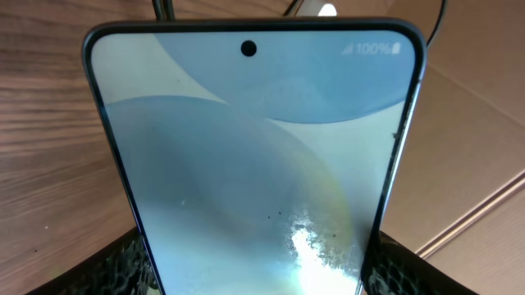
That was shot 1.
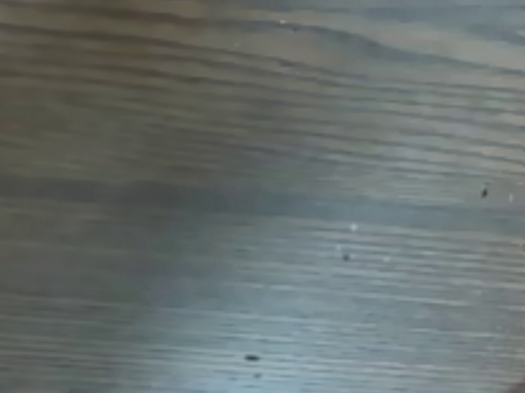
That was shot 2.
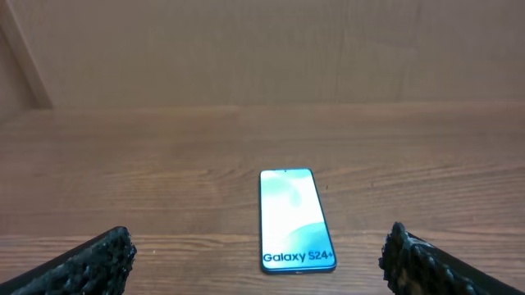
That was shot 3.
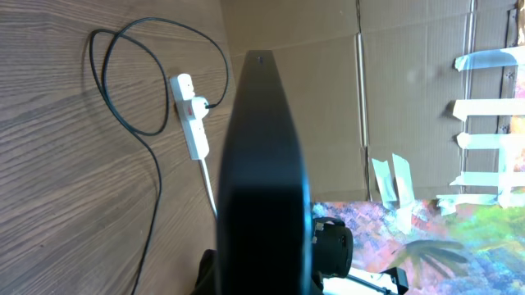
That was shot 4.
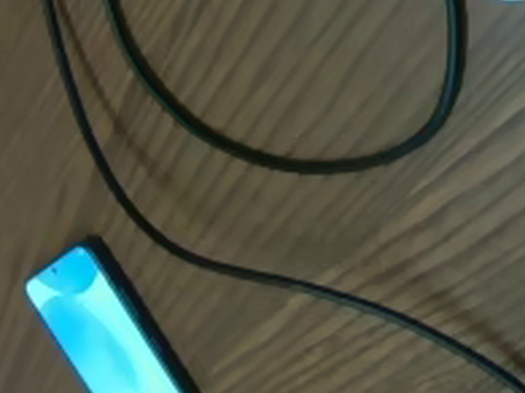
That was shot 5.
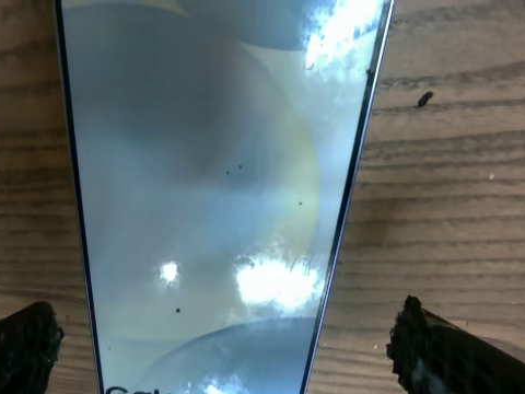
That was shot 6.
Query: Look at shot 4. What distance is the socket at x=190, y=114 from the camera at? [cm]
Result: 60.3
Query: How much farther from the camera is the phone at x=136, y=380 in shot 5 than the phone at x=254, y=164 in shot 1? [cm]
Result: 40.7
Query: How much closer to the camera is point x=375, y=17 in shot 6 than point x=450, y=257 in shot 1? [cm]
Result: 56.7
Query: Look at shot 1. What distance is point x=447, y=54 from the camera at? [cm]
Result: 56.5
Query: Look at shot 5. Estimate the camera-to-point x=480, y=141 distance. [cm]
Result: 30.3
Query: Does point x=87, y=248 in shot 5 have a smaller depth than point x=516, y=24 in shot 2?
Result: No.
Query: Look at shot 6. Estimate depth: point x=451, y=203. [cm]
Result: 11.1
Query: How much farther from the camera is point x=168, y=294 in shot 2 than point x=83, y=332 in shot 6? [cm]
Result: 22.7
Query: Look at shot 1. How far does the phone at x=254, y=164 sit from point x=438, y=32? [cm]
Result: 66.6
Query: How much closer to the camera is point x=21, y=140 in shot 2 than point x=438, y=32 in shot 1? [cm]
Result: 23.1
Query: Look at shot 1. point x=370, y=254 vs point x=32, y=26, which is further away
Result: point x=32, y=26
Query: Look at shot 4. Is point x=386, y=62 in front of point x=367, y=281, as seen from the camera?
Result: No.
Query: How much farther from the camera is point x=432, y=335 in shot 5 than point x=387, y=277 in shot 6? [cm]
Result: 22.2
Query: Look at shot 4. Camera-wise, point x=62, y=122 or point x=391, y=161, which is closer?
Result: point x=62, y=122
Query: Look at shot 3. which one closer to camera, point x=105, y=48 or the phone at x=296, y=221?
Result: phone at x=296, y=221
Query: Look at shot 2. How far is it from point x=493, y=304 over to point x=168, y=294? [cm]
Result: 13.4
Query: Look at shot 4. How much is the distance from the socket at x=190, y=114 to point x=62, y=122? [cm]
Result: 26.8
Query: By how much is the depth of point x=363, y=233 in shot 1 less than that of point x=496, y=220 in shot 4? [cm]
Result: 84.7
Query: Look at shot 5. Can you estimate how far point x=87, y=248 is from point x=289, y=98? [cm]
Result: 15.9
